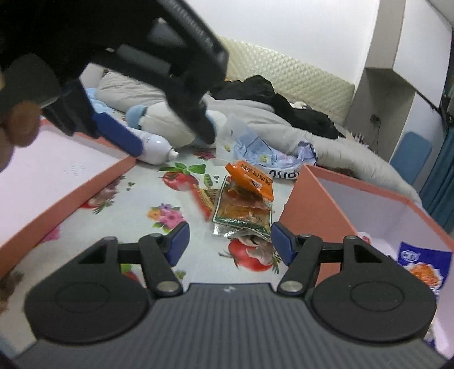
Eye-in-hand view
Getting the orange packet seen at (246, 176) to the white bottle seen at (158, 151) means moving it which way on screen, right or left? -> left
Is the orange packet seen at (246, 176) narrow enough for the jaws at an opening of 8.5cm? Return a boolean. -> true
